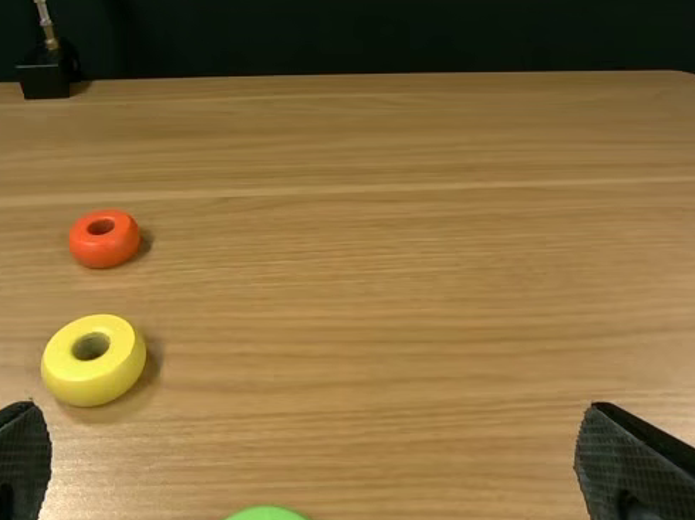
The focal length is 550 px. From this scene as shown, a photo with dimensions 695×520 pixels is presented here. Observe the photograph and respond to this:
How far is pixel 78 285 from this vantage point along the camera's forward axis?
0.324m

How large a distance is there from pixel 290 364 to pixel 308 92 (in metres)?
0.347

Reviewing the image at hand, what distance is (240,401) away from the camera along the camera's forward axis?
0.268 meters

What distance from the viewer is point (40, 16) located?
0.523 m

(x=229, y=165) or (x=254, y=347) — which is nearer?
(x=254, y=347)

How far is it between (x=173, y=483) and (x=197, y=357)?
2.72 inches

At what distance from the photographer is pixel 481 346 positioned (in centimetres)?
30.3

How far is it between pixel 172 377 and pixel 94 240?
0.361 feet

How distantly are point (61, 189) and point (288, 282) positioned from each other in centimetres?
20.6

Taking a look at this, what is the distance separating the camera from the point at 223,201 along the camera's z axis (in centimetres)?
39.7

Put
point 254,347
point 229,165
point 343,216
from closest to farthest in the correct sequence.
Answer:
point 254,347 → point 343,216 → point 229,165

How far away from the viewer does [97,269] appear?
0.336 metres

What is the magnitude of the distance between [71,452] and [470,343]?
0.666 feet

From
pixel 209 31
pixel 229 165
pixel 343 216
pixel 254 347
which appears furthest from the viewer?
pixel 209 31

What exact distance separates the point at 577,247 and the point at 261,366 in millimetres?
223

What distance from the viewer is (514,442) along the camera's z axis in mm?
259

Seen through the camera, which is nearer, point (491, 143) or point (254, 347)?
point (254, 347)

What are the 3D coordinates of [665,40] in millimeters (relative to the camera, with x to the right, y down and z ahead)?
(369, -256, 647)

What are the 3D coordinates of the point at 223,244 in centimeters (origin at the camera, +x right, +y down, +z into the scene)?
(-8.2, -1.0, 36.0)

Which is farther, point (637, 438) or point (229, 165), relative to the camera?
point (229, 165)

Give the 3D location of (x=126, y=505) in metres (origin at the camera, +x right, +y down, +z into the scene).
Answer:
(-0.091, 0.102, 0.226)

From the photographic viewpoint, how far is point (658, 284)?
0.347m

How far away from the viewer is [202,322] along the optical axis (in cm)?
30.6
